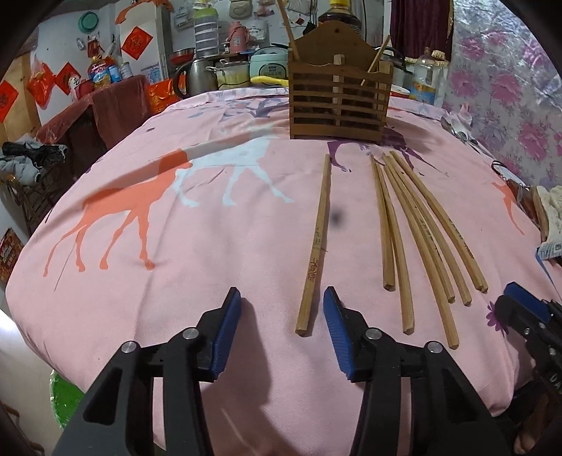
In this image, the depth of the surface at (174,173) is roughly 9 inches.
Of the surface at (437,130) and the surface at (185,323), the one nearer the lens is the surface at (185,323).
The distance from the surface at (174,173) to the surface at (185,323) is 8 inches.
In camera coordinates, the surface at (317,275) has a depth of 5 inches.
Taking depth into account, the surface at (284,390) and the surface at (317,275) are 3 inches apart.
